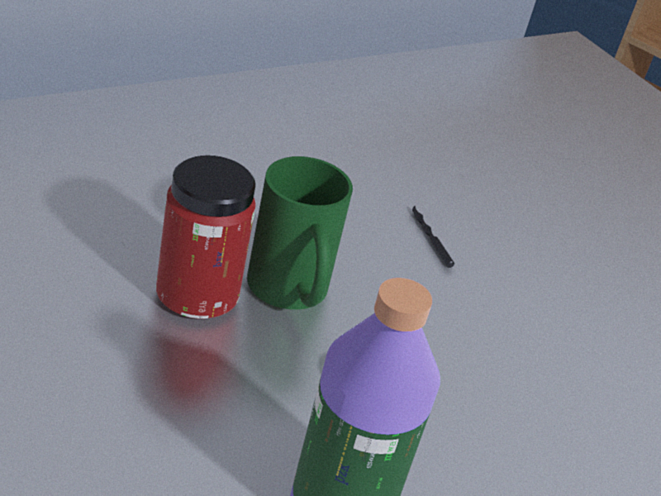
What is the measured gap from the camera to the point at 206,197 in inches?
29.10

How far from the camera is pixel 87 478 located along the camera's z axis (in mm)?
673

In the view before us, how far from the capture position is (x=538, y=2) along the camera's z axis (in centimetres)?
317.6

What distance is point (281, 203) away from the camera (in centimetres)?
78.2

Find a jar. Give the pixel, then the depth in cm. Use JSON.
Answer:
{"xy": [206, 236], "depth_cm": 75.3}

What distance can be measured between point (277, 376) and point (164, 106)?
0.373m

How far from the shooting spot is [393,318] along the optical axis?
57.3 cm

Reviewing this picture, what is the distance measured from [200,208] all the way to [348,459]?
0.726 ft

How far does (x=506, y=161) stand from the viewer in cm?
108.1

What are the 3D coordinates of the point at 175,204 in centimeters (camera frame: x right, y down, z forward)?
(-11.1, -3.1, 75.5)

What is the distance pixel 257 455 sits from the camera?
28.12 inches

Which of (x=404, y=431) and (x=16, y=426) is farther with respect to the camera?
(x=16, y=426)

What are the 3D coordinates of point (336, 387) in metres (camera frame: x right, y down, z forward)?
(0.003, 0.078, 0.596)

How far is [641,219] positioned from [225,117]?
42.2cm

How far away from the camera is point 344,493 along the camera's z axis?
24.89 inches

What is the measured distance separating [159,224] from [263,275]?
0.393ft

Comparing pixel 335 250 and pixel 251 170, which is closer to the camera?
pixel 335 250

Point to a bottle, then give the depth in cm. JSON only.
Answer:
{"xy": [372, 400], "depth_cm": 58.7}

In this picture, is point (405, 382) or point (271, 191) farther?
point (271, 191)
